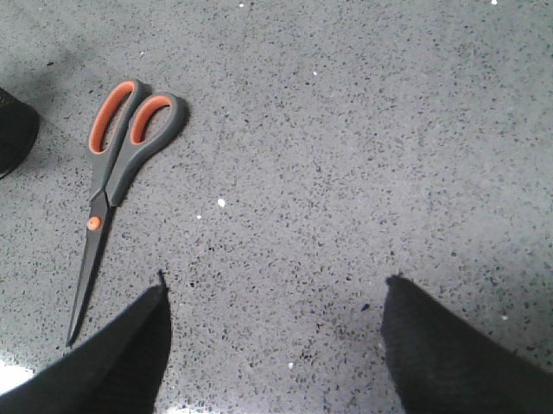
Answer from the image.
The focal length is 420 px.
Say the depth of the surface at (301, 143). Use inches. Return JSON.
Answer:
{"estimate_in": 10.9}
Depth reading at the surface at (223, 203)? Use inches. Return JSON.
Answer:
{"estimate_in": 11.0}
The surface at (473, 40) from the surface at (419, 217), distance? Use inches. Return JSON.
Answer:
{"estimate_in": 4.8}
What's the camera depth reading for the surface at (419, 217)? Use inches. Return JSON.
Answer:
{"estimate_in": 9.2}
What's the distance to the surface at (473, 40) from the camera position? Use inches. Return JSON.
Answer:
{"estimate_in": 10.5}
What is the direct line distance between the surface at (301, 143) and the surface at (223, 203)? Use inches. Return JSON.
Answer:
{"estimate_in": 2.6}
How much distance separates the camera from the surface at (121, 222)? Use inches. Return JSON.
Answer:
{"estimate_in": 11.8}
